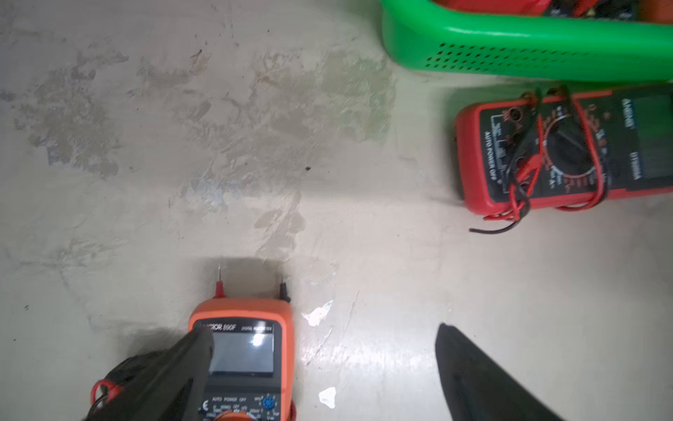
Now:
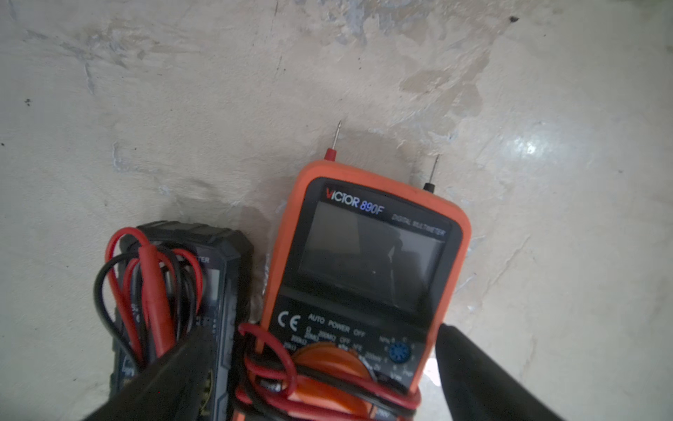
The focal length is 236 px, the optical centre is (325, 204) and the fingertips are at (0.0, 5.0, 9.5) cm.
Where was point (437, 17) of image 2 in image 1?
[264, 180]
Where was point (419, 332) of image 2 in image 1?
[275, 388]
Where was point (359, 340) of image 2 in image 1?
[244, 403]
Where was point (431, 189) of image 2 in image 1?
[284, 286]
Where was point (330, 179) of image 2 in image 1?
[203, 319]
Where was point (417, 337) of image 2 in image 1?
[275, 391]
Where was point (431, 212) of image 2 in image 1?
[261, 319]
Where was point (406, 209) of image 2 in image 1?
[248, 321]
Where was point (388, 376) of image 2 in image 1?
[266, 419]
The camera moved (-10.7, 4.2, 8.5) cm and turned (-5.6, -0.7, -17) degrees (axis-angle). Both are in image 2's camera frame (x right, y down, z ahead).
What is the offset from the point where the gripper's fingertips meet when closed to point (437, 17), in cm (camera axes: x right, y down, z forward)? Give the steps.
Same point in image 1: (264, 180)
Lens distortion: small
Without the rotation = (264, 180) rotated by (5.6, 0.7, 17) degrees = (279, 140)
Disparity in x = 279 − 437 = -158 px
Pixels from centre = 279 − 325 = -46 px
Depth = (focal length × move right − pixels from centre × move ahead) / disparity = (236 × (-10.7) − (-46) × 8.5) / (-158) = (-2525.2 − (-391)) / (-158) = -2134.2 / (-158) = 13.5 cm
Right of the camera ≈ 6.5 cm
Down from the camera ≈ -10.1 cm
From the fingertips = (right, down, depth) − fingertips = (6.5, -10.1, 13.5) − (0.0, 5.0, 9.5) = (6.5, -15.1, 4.0) cm
Is that point where the fingertips would close? no
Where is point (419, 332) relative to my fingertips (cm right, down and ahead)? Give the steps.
Same point in image 1: (275, 388)
Lens distortion: small
Without the rotation = (275, 388) rotated by (5.6, 0.7, 17) degrees = (236, 333)
Disparity in x = 236 − 419 = -183 px
Pixels from centre = 236 − 325 = -89 px
Depth = (focal length × move right − pixels from centre × move ahead) / disparity = (236 × (-10.7) − (-89) × 8.5) / (-183) = (-2525.2 − (-756.5)) / (-183) = -1768.7 / (-183) = 9.7 cm
Right of the camera ≈ 3.9 cm
Down from the camera ≈ 4.9 cm
From the fingertips = (right, down, depth) − fingertips = (3.9, 4.9, 9.7) − (0.0, 5.0, 9.5) = (3.9, -0.1, 0.2) cm
Is that point where the fingertips would close? maybe
